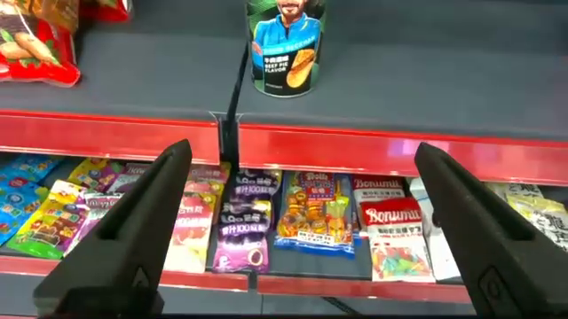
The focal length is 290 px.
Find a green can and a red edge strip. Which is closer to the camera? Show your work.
Green can: at (287, 21), depth ≈ 21.5 cm
Red edge strip: at (277, 146), depth ≈ 24.9 cm
Depths: 21.5 < 24.9
Answer: green can
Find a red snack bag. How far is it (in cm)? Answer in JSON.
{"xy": [38, 21], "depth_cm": 27.9}
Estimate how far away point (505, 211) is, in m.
0.086
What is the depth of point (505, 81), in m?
0.297
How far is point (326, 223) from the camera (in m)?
0.600
